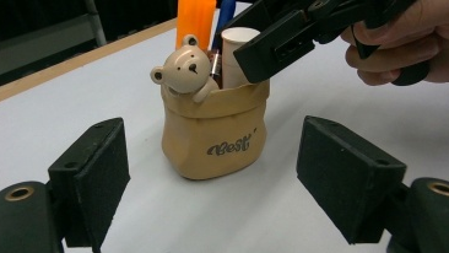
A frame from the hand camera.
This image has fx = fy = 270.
10 centimeters: is the pen pot wider than that?
No.
How much is the distance from the pen pot located at (214, 133) to the orange highlighter located at (194, 25)? No need to be exact.
approx 7 centimeters
If I'm looking through this camera, how far away is the orange highlighter? No need to be exact.
The depth is 18 centimeters.
